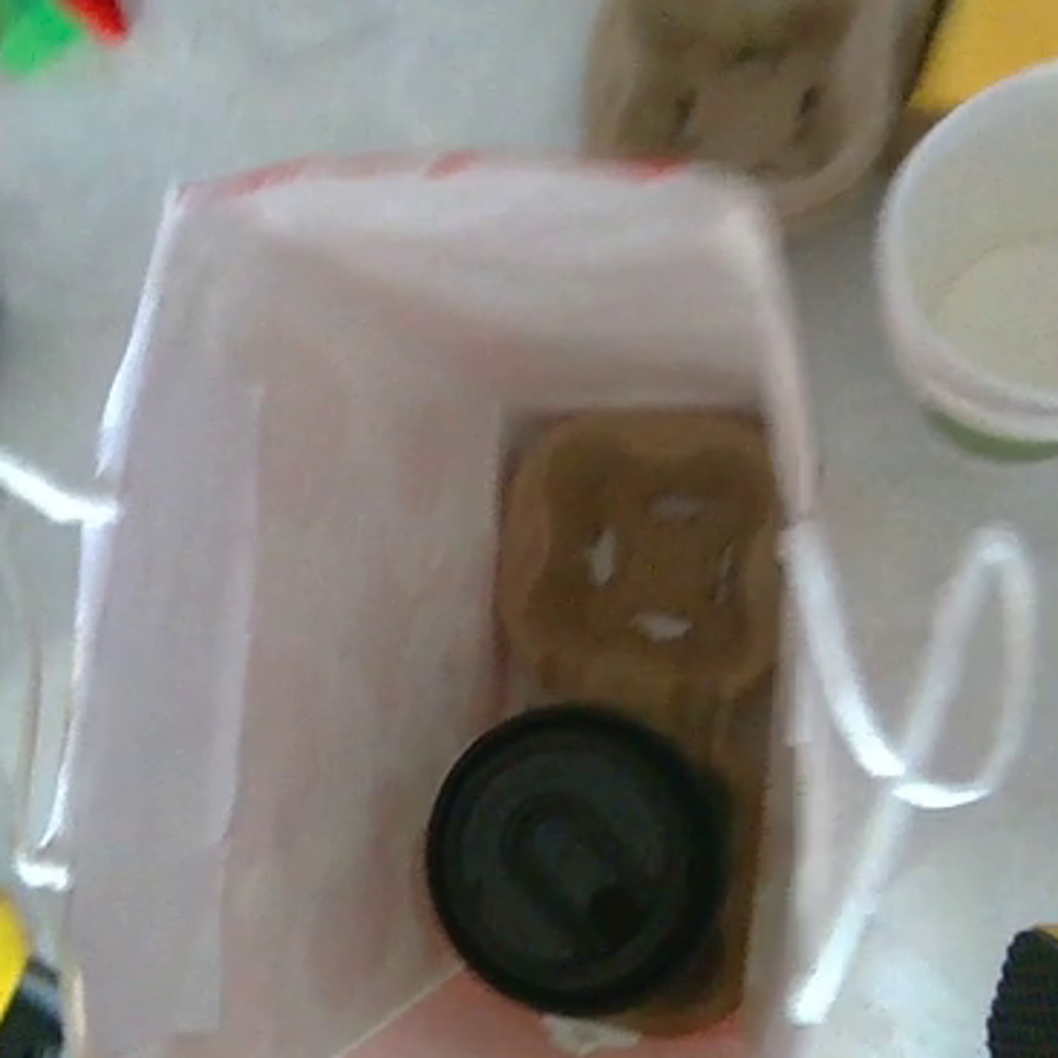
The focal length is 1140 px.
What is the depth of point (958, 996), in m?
0.394
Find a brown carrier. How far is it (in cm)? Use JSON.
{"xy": [647, 566], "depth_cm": 44.1}
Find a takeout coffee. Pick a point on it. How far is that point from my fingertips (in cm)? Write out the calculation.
Where the fingertips would meet: at (454, 996), depth ≈ 9.3 cm
Takeout coffee: at (575, 857), depth ≈ 32.2 cm
Forward = object depth − fingertip depth = 32.2 − 9.3 = 22.9 cm
Right of the fingertips ≈ 3.8 cm
Down from the fingertips ≈ 4.7 cm
Total distance = √(forward² + right² + down²) = √(22.9² + 3.8² + 4.7²) = 23.7 cm
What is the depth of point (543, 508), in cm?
42.0
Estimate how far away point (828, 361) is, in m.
0.430
